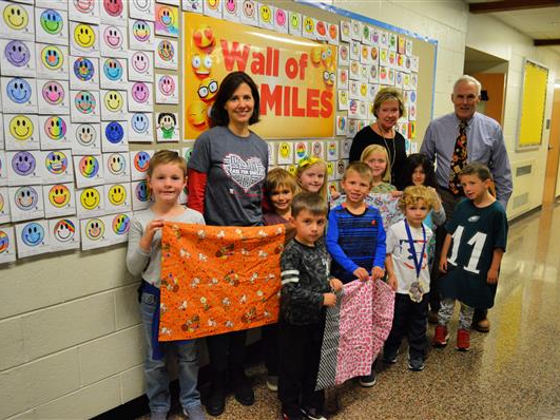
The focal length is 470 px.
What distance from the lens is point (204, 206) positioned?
7.52 feet

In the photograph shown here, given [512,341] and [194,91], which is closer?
[194,91]

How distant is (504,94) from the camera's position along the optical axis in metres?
6.52

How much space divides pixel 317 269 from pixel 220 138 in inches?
30.5

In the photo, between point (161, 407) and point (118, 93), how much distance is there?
145 centimetres

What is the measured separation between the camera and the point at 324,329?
2.17 meters

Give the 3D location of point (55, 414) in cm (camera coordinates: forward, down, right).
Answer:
(196, 85, -94)

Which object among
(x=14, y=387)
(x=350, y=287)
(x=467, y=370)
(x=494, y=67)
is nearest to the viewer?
(x=14, y=387)

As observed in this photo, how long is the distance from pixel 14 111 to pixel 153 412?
145 cm

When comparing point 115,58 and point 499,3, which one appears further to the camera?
point 499,3

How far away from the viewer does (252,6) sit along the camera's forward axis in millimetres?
2537

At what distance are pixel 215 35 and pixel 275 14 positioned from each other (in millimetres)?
507

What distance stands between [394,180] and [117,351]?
204 cm

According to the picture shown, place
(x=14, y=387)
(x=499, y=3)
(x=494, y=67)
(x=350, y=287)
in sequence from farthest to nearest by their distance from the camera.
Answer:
1. (x=494, y=67)
2. (x=499, y=3)
3. (x=350, y=287)
4. (x=14, y=387)

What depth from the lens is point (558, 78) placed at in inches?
347

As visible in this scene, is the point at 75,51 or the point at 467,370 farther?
the point at 467,370

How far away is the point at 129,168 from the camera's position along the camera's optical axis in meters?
2.09

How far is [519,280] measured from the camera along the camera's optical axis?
4.50 metres

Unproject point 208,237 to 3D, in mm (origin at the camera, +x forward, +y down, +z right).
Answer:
(2067, 123, -316)

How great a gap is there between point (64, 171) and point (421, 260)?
6.12ft

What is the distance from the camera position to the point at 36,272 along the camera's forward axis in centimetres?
184

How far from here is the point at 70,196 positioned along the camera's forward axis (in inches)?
74.9

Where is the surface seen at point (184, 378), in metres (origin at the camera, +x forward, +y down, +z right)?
(2.22, 0.80, -0.45)
